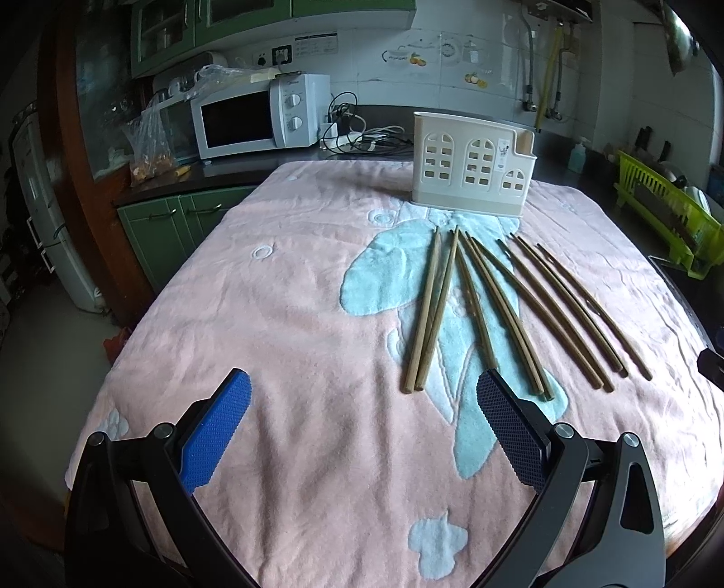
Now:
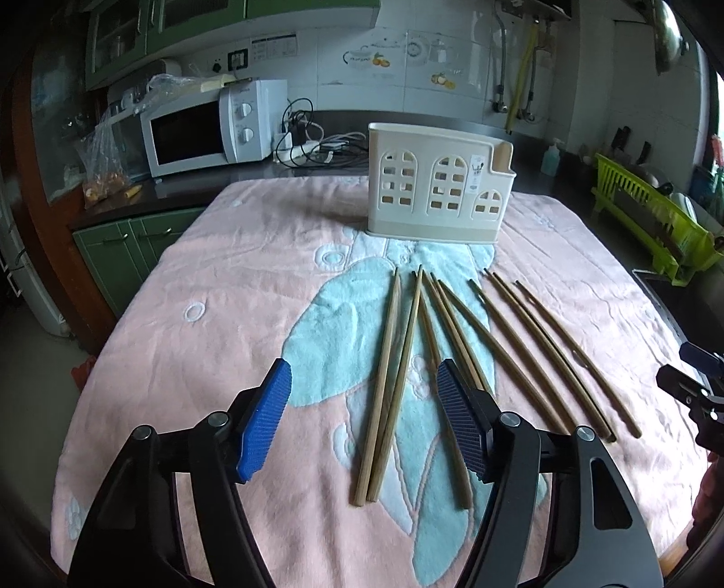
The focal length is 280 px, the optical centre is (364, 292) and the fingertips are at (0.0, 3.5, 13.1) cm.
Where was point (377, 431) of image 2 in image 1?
[423, 337]
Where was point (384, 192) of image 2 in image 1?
[426, 167]
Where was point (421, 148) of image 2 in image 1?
[457, 131]
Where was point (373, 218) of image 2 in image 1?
[417, 189]
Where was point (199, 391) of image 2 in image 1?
[268, 306]
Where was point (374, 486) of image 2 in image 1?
[421, 378]
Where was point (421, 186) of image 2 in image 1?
[457, 163]
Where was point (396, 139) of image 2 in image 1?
[436, 123]
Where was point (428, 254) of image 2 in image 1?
[463, 220]
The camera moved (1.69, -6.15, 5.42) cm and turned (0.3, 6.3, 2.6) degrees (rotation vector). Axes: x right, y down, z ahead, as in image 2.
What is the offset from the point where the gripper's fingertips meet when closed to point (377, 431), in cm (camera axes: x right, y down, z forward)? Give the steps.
Match in image 1: (423, 337)
Lens distortion: too large to triangulate
Depth by eye ≈ 17.6 cm
Right of the camera ≈ 0.9 cm
Down from the camera ≈ 9.6 cm
From the fingertips = (right, down, depth) - fingertips = (0.9, 9.6, 17.6) - (0.0, 3.5, 13.1) = (0.9, 6.1, 4.5) cm
Would the fingertips close on that exact spot? no
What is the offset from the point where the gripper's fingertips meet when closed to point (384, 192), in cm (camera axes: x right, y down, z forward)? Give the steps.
Match in image 1: (426, 167)
Lens distortion: too large to triangulate
Depth by eye ≈ 33.0 cm
Right of the camera ≈ 2.4 cm
Down from the camera ≈ -12.4 cm
From the fingertips = (right, down, depth) - fingertips = (2.4, -12.4, 33.0) - (0.0, 3.5, 13.1) = (2.4, -15.9, 19.9) cm
Would the fingertips close on that exact spot? no
